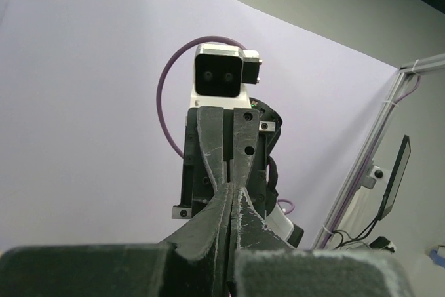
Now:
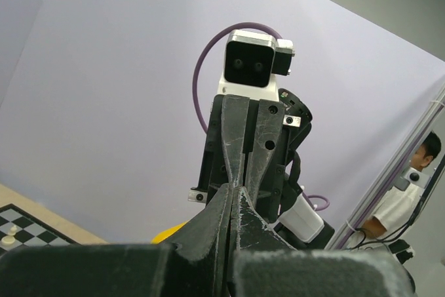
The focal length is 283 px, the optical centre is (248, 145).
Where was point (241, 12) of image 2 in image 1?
[196, 37]
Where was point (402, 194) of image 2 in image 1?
[370, 192]
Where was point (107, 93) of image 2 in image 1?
[70, 128]
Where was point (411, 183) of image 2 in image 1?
[377, 180]
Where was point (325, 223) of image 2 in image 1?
[295, 226]
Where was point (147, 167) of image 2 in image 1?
[120, 198]
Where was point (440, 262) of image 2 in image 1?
[424, 253]
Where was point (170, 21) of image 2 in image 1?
[128, 52]
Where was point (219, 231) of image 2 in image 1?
on the gripper
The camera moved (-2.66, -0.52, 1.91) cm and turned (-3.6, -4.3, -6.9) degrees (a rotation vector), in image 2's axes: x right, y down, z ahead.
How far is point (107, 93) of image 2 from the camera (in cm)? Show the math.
Same point in image 1: (70, 128)
Lens distortion: small
Without the rotation = (70, 128) rotated by (3.6, 4.3, 6.9) degrees = (101, 92)
Disparity in x = 101 - 107 = -6 px, too small to triangulate
Depth ≈ 78.9 cm
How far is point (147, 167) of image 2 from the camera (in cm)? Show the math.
Same point in image 1: (120, 198)
Lens distortion: small
Without the rotation = (120, 198) rotated by (3.6, 4.3, 6.9) degrees = (142, 165)
Disparity in x = 142 - 147 = -5 px, too small to triangulate
Depth ≈ 82.3 cm
